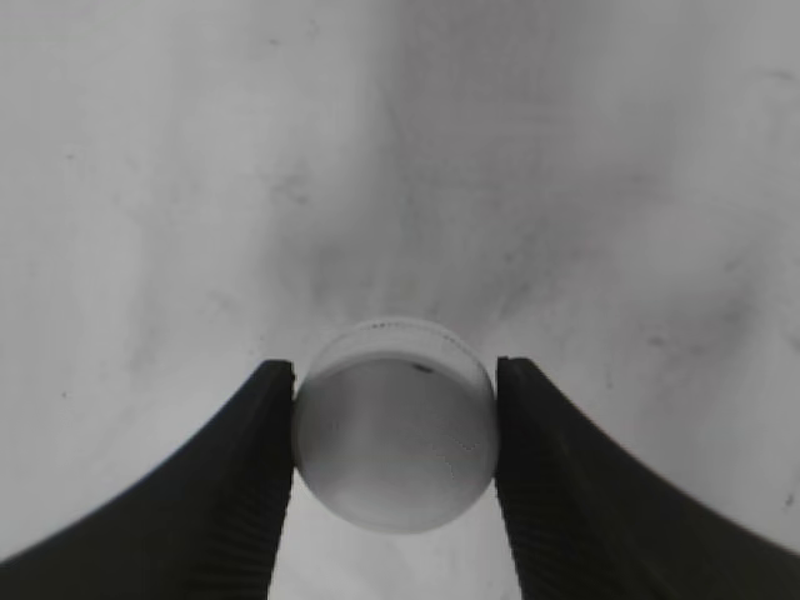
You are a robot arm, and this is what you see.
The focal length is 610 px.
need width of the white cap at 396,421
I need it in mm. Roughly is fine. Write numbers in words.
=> thirty-six millimetres
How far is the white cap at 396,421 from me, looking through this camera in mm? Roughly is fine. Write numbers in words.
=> one hundred seven millimetres
